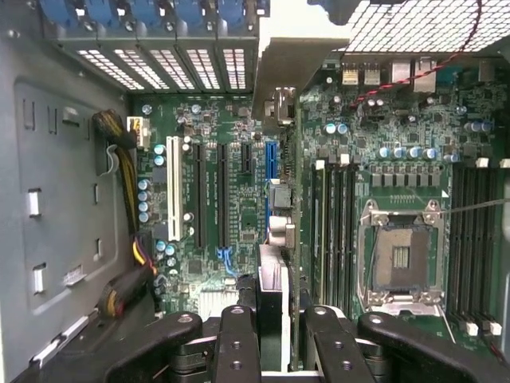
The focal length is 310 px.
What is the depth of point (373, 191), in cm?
27.3
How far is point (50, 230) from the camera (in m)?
0.165
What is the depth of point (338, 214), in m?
0.271
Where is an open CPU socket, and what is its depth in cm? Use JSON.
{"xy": [401, 256], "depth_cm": 27.7}
